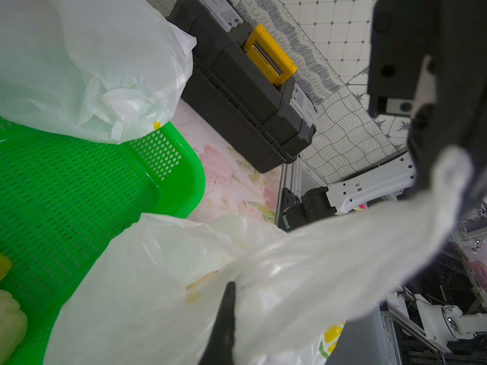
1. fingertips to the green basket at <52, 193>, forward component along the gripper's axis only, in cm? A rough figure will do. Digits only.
18
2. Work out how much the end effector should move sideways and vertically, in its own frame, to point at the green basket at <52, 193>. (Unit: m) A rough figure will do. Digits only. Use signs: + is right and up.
[-0.25, -0.06]
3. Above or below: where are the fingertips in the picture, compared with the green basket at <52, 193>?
below
